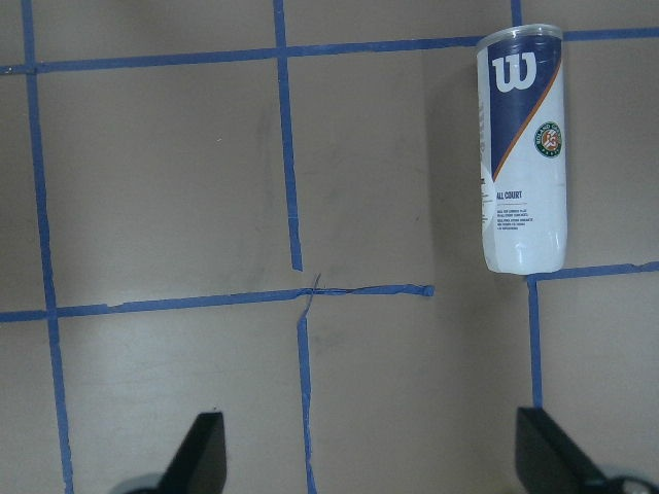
What's the depth of the point at (483, 173) in this frame (metres)?
0.450 metres
0.4 metres — is the point at (164, 179) closer than that to the camera? Answer yes or no.
No
Find the distance between the point at (300, 458) and the camera. (Unit: metres)
0.490 metres
Quick one: depth of the point at (324, 245) (metres)?
0.482 metres
